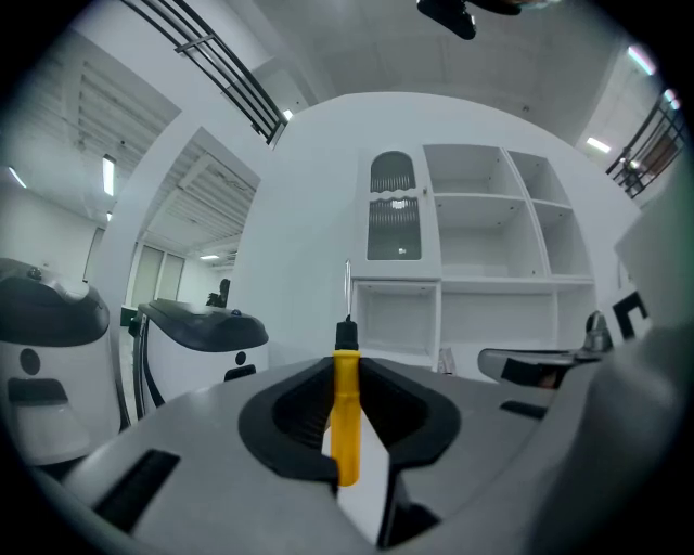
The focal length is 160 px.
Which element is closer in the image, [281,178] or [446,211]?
[446,211]

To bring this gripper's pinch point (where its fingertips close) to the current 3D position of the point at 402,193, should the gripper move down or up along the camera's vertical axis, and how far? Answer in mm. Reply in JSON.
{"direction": "up", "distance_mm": 378}

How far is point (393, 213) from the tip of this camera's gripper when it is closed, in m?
0.575

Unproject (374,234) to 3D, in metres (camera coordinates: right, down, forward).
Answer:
(0.106, -0.154, 0.581)

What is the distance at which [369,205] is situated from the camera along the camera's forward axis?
2.023 feet

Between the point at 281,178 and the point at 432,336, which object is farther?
the point at 281,178

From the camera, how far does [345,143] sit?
1.164 m

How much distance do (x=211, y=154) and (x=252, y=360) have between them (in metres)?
1.860

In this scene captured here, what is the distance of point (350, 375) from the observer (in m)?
0.102

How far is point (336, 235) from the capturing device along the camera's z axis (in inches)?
37.81

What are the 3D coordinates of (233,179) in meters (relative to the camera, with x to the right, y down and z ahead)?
(-1.520, -1.331, 1.781)

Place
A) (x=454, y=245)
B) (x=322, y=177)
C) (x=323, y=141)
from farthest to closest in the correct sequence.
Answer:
(x=323, y=141) > (x=322, y=177) > (x=454, y=245)

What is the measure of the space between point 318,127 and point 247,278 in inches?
68.99

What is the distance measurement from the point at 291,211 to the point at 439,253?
108.4cm

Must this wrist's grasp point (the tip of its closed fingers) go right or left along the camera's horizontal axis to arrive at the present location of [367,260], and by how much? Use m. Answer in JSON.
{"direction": "right", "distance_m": 0.068}

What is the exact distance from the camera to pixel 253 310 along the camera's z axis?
3.599ft

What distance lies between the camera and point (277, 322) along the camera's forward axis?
39.04 inches

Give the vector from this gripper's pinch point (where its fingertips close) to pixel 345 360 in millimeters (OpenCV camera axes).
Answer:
(-8, 4, -6)

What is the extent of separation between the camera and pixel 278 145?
165.7 cm

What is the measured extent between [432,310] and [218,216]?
3764mm

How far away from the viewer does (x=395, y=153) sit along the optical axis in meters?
0.638

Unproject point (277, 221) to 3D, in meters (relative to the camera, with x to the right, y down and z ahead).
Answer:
(-0.544, -0.441, 1.213)

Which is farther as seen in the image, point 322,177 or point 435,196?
point 322,177

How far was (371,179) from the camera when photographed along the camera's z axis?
0.645 m

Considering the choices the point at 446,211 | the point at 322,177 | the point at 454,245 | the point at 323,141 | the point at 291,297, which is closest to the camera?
the point at 446,211

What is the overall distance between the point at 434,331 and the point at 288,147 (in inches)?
84.44

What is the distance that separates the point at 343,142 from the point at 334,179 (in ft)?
1.510
